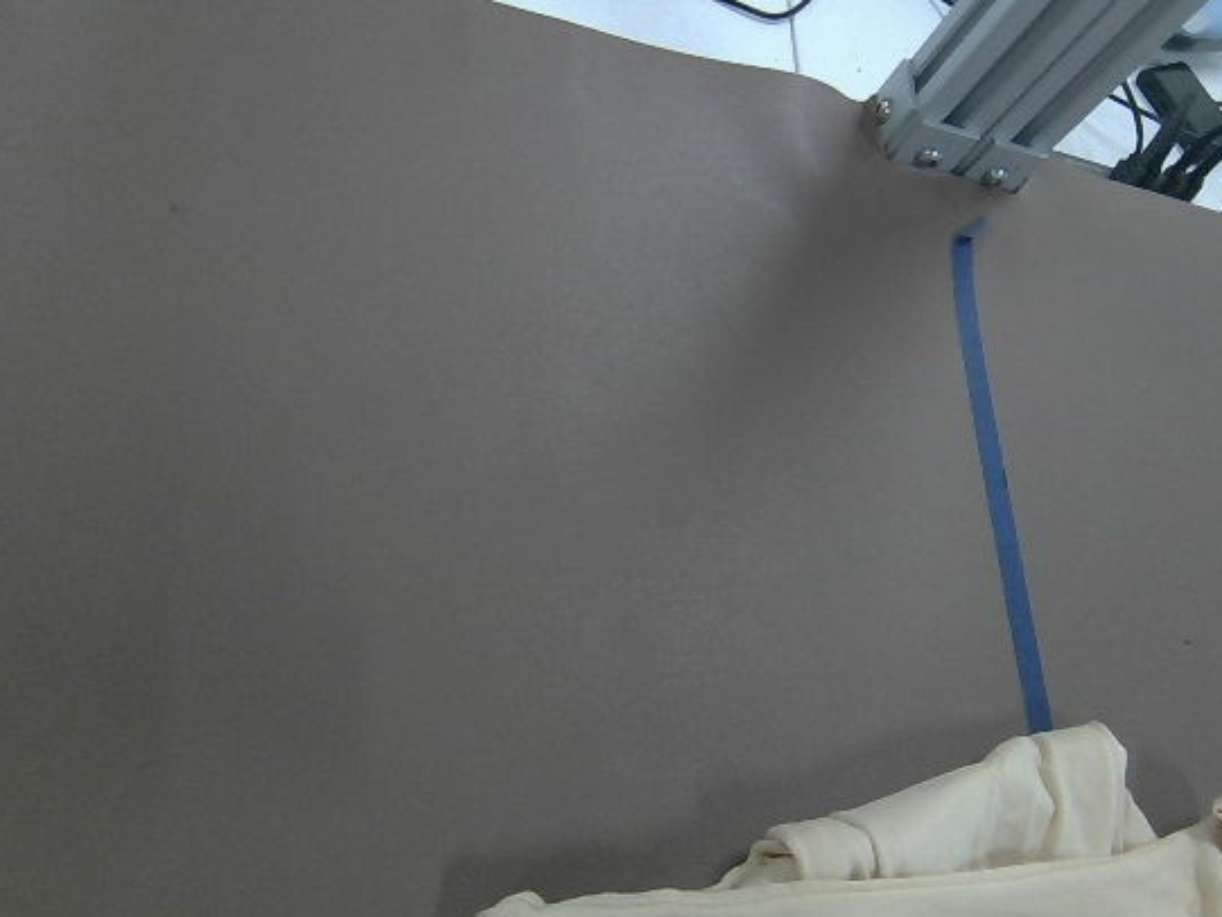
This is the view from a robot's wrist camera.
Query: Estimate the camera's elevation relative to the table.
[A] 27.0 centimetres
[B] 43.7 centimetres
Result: [A] 27.0 centimetres
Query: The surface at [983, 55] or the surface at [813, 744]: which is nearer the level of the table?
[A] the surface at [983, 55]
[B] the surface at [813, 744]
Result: [B] the surface at [813, 744]
